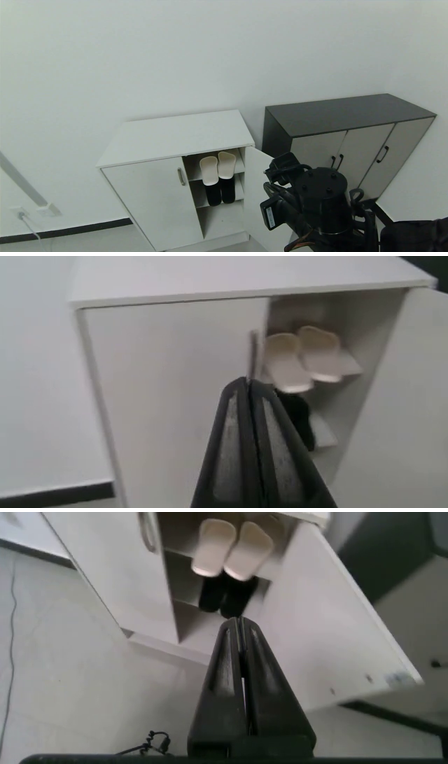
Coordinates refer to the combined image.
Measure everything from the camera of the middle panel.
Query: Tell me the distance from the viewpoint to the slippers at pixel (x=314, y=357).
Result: 722mm
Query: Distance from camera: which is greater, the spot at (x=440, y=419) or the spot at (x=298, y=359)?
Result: The spot at (x=298, y=359)
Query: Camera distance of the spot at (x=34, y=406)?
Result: 848mm
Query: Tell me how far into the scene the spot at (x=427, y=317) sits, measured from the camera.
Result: 566mm
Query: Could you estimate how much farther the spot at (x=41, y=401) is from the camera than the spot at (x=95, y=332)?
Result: 388mm
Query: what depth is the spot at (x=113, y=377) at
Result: 503mm
